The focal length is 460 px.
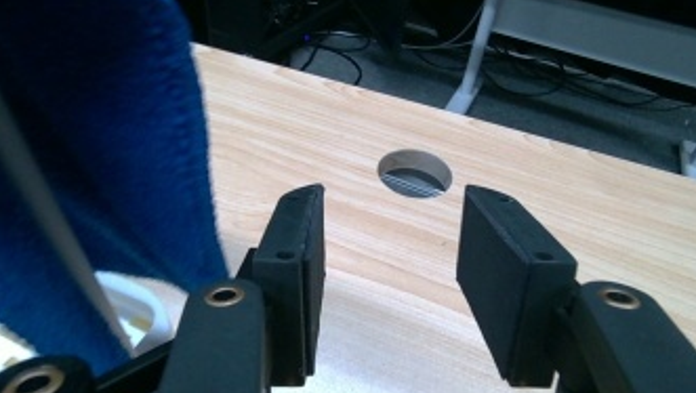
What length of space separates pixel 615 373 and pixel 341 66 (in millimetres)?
1732

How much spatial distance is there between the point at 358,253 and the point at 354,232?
0.02 metres

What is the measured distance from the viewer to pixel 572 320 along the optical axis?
0.07 meters

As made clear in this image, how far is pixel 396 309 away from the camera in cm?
22.7

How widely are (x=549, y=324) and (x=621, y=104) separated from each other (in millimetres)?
1886

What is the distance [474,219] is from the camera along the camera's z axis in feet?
0.33

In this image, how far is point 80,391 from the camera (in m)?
0.06

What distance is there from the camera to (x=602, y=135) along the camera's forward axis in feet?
4.92

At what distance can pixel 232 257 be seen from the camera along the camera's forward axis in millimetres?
246

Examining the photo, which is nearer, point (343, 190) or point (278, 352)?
point (278, 352)

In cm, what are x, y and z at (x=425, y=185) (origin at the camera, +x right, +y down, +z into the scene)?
(5.3, -0.7, 31.2)

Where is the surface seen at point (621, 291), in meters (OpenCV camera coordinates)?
(0.043, 0.015, 0.070)

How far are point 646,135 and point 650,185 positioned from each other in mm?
1462

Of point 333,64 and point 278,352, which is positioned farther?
point 333,64

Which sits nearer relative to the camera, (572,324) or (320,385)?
(572,324)

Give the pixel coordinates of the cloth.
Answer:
(47, 114)

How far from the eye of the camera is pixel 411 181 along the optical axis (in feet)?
1.03

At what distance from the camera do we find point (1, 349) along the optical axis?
0.19 meters
